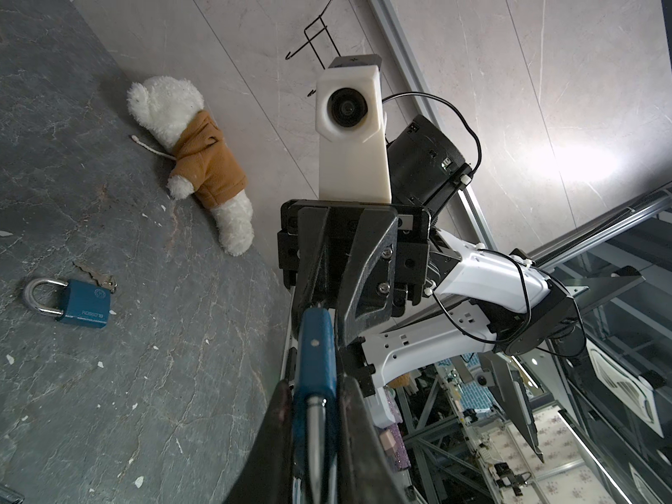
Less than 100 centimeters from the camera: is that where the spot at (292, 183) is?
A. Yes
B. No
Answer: A.
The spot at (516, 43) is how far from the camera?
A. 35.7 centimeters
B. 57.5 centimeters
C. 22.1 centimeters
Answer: B.
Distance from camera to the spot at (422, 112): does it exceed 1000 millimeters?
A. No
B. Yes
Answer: A.
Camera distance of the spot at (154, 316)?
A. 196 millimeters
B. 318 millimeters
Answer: B.
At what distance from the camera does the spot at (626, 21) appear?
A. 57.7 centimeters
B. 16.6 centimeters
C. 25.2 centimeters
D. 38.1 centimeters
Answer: A.
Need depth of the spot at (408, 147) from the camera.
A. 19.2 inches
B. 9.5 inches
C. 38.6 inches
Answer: B.
